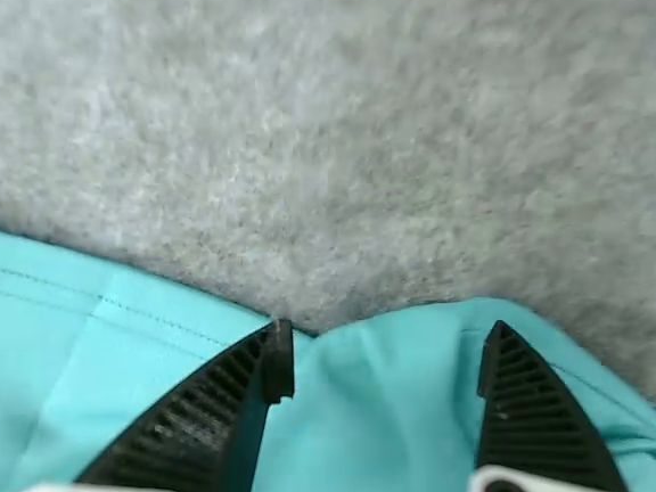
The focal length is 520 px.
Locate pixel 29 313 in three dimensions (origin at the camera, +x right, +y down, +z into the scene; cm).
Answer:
(-8.9, 2.0, 15.3)

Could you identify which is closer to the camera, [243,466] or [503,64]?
[243,466]

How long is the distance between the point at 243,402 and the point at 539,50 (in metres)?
0.119

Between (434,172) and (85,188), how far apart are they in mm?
100

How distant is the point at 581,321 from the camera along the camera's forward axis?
0.169m

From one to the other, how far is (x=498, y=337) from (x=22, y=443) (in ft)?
0.478

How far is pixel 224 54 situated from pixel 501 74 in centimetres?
7.5

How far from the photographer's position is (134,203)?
14.9 cm

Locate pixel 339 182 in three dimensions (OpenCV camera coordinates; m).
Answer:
(0.003, -0.018, 0.151)

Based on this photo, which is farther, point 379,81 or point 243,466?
point 379,81

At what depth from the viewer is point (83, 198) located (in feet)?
0.486

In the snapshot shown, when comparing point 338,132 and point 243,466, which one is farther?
point 338,132

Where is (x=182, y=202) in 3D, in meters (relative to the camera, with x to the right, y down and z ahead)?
(-0.042, -0.013, 0.150)

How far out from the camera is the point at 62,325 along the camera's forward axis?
0.152 meters

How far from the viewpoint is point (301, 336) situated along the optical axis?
0.158 metres

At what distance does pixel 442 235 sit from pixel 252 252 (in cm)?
5.8

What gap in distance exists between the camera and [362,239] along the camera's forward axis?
0.157 meters

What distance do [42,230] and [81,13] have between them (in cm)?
6.1

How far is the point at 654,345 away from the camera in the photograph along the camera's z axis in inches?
6.82

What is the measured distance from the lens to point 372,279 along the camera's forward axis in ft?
0.528

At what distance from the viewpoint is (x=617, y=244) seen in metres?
0.161
